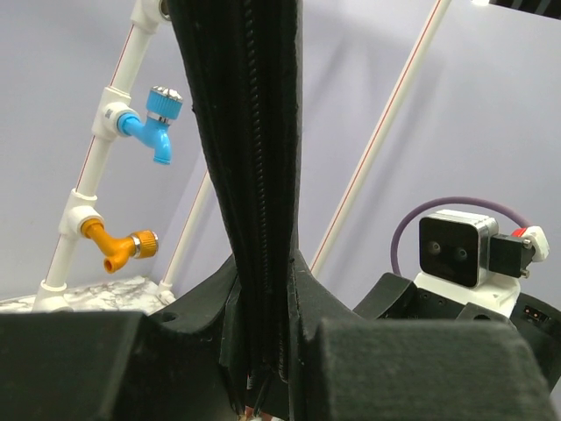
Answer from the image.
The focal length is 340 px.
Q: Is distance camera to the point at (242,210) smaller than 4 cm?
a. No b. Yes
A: a. No
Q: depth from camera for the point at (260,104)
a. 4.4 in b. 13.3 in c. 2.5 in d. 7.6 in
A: c. 2.5 in
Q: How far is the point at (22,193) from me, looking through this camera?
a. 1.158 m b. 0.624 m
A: b. 0.624 m
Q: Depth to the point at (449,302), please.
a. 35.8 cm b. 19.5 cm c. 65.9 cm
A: b. 19.5 cm
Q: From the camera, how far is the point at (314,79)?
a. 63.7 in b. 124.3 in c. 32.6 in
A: c. 32.6 in
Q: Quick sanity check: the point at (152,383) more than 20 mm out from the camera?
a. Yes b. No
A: a. Yes
